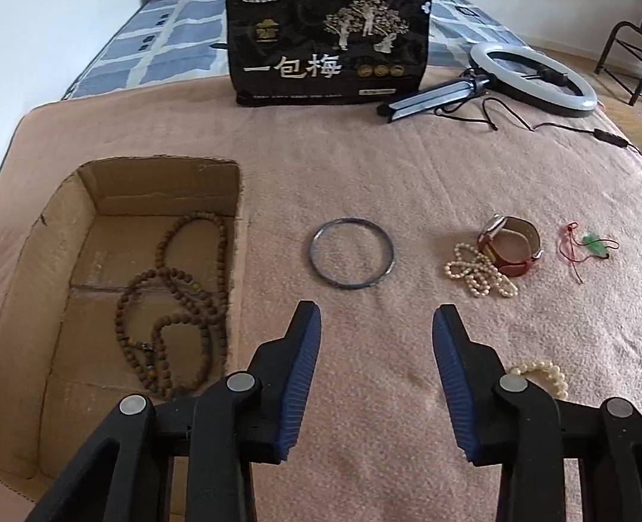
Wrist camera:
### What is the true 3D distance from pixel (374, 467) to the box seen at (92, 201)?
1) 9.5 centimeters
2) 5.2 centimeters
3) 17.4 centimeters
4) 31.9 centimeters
4)

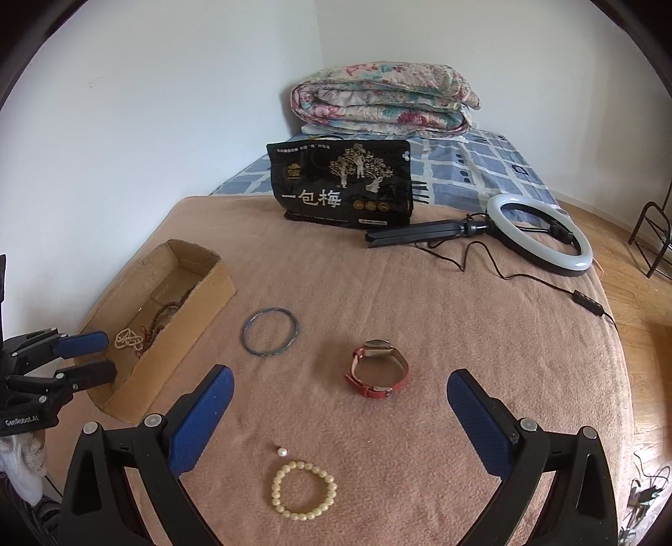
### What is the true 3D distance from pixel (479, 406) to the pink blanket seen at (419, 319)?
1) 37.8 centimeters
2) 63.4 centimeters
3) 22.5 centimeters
3)

